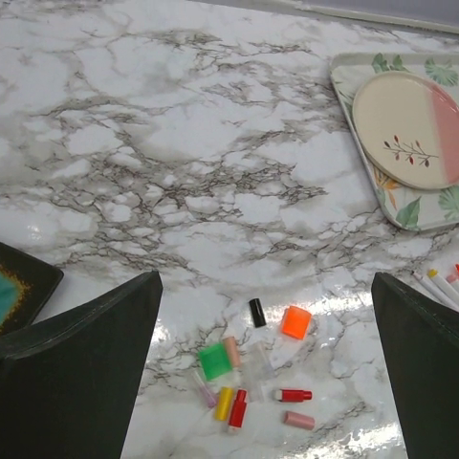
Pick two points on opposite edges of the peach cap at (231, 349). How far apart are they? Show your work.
True size ≈ 3.4 cm
Edges: (227, 336), (238, 368)
Apparent size = sqrt((238 - 227)^2 + (368 - 336)^2) = 34 px
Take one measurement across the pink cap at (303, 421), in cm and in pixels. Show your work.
True size ≈ 3.3 cm
Edges: (284, 417), (315, 424)
Apparent size = sqrt((315 - 284)^2 + (424 - 417)^2) = 32 px
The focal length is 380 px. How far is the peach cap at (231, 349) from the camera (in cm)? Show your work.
Distance = focal length * true size / apparent size = 380 * 3.4 / 34 = 38.0 cm
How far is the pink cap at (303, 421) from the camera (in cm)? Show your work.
Distance = focal length * true size / apparent size = 380 * 3.3 / 32 = 39.2 cm
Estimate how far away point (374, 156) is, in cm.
52.3
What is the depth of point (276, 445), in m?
0.37
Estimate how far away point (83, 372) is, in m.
0.09
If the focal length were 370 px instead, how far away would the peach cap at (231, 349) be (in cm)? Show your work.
Distance = focal length * true size / apparent size = 370 * 3.4 / 34 = 37.0 cm
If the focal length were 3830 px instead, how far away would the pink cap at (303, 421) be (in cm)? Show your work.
Distance = focal length * true size / apparent size = 3830 * 3.3 / 32 = 395.0 cm
